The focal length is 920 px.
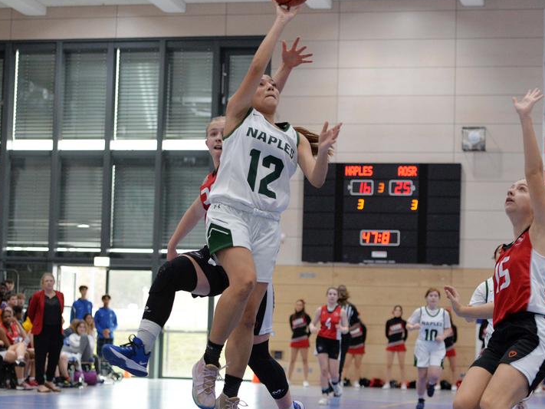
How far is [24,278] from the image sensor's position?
24177mm

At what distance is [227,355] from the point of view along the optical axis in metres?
6.00

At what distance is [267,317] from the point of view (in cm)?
629

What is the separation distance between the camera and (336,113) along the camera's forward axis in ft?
74.5

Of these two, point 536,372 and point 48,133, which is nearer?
point 536,372

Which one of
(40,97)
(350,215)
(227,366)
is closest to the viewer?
(227,366)

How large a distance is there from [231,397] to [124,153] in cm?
1871

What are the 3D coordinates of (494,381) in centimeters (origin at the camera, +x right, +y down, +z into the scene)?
(120, 96, 497)

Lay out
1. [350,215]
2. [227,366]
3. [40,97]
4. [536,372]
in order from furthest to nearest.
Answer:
[40,97] > [350,215] > [227,366] > [536,372]

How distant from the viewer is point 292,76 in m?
23.1

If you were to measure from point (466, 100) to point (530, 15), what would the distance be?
2514 millimetres

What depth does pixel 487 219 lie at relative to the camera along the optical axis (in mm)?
21569

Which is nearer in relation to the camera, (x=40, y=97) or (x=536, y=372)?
(x=536, y=372)

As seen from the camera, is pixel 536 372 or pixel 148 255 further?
pixel 148 255

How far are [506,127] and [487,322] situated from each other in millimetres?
12018

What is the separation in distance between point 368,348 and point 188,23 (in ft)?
31.2

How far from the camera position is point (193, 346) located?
911 inches

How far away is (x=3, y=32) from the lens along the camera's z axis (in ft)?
82.8

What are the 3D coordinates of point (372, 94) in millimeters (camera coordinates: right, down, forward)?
(2451, -2716, 22613)

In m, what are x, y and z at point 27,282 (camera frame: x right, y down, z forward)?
(-6.33, 2.03, 24.11)

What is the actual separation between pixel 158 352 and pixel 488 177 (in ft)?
30.2

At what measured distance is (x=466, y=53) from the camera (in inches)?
873

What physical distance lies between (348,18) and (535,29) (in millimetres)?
4538
